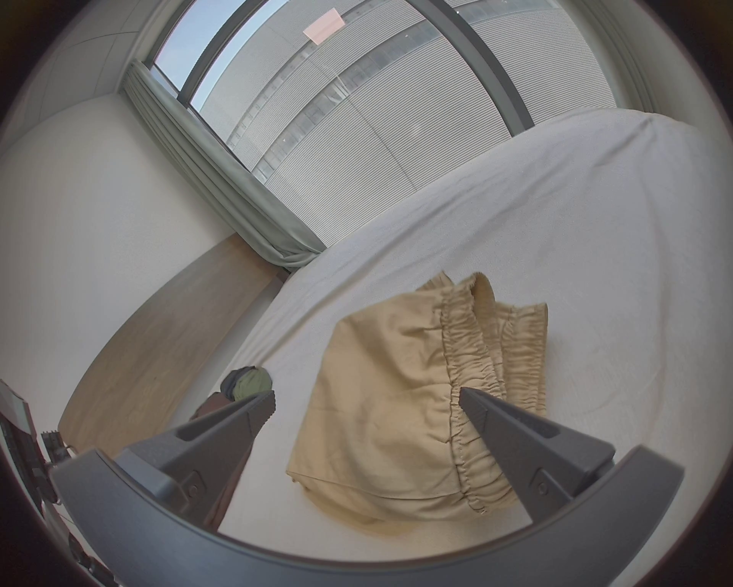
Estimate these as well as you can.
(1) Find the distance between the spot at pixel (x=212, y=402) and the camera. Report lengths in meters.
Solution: I'd estimate 0.380 meters.
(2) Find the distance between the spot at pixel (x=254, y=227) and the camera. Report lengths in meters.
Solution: I'd estimate 1.062 meters.
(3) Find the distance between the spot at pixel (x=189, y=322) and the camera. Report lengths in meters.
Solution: I'd estimate 0.719 meters.
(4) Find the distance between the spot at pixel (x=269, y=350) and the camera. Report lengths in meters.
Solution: I'd estimate 0.527 meters.
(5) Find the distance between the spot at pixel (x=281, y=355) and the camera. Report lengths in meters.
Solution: I'd estimate 0.456 meters.
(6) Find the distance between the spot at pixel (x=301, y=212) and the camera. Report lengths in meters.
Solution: I'd estimate 1.157 meters.
